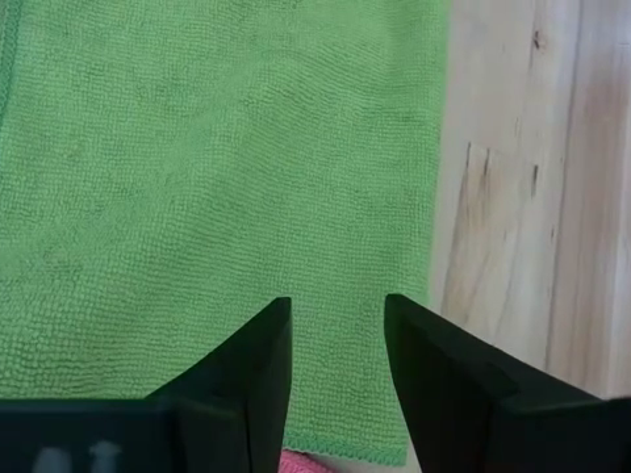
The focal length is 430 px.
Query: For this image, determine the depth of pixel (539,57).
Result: 0.228 m
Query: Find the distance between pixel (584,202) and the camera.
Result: 0.217 m
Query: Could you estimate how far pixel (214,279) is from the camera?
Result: 0.166 m
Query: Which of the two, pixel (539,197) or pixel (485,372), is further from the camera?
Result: pixel (539,197)
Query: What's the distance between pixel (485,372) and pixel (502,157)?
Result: 0.169 m
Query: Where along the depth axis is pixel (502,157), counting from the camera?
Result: 0.211 m
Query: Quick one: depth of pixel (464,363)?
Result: 0.069 m
